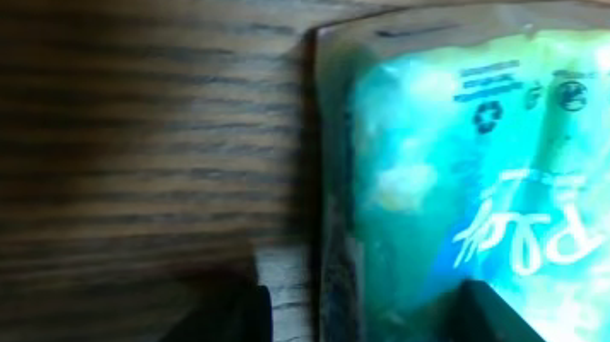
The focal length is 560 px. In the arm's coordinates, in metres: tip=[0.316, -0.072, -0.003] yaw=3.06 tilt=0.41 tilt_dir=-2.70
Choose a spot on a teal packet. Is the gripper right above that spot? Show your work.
Teal packet: at (489, 101)
Going straight down, the gripper lands at: (351, 305)
Error right in the picture ≈ 0.017 m
Error up in the picture ≈ 0.037 m
Picture right, in the arm's axes = (cos(yaw), sin(yaw)) = (cos(3.06), sin(3.06)) = (-0.997, 0.082)
Picture up, in the arm's axes = (-sin(yaw), cos(yaw)) = (-0.082, -0.997)
Move = error right * picture right + error up * picture up = 0.017 * (-0.997, 0.082) + 0.037 * (-0.082, -0.997) = (-0.020, -0.035) m
New position = tip + move = (0.316, -0.072) + (-0.020, -0.035) = (0.296, -0.107) m
Distance to move = sqrt((-0.020)^2 + (-0.035)^2) = 0.040 m
Lined up (within 0.02 m)? 0.040 >= 0.02, so no
